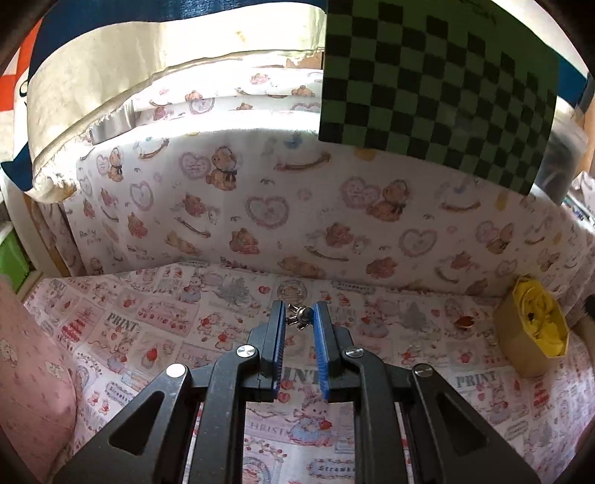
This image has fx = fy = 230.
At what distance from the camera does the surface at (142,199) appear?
Roughly 19 centimeters from the viewpoint.

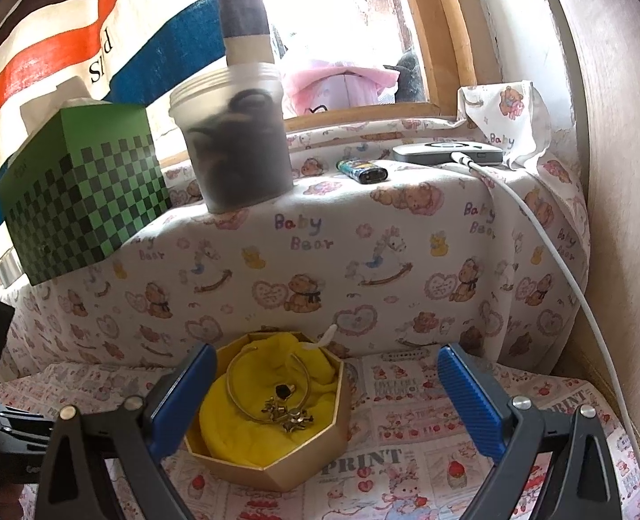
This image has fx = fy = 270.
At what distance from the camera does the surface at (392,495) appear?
Roughly 11 centimeters from the viewpoint.

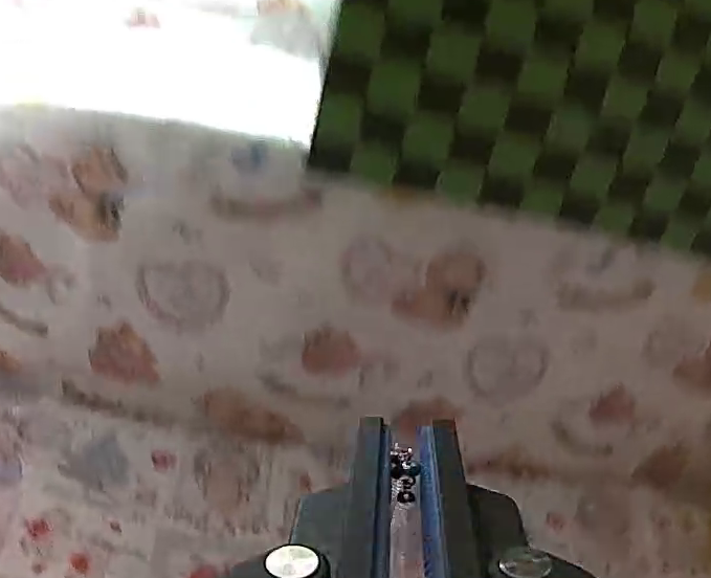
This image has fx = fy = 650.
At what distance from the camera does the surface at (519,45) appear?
Roughly 16 centimeters from the viewpoint.

